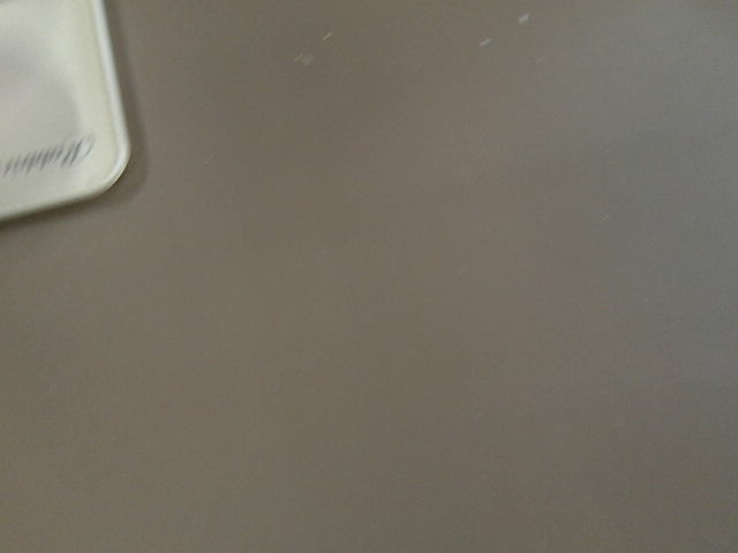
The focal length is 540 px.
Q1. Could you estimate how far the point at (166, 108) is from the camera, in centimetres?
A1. Roughly 40.4 cm.

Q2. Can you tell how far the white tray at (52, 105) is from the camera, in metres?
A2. About 0.412 m.

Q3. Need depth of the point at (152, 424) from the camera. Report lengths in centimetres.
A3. Roughly 35.0 cm from the viewpoint.

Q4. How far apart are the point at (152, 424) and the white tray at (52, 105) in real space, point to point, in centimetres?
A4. About 25.9 cm.

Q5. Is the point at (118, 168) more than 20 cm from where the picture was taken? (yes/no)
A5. Yes

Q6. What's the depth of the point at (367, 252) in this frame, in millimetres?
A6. 363 mm from the camera.

